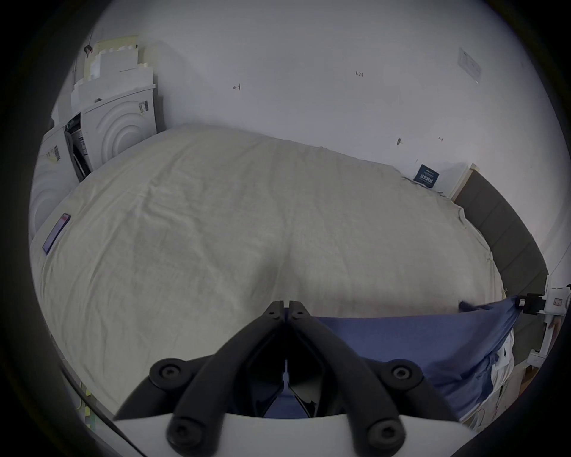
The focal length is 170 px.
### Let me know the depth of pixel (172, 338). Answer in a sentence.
Pixel (172, 338) appears at a camera distance of 17.4 cm.

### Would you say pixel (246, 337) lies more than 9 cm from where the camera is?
no

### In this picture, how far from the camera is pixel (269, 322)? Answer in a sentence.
Relative to the camera, pixel (269, 322) sits at a depth of 8.0 cm.

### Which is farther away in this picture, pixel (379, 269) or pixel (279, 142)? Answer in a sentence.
Between pixel (279, 142) and pixel (379, 269), the one that lies farther from the camera is pixel (279, 142).

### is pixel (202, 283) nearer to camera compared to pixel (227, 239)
yes

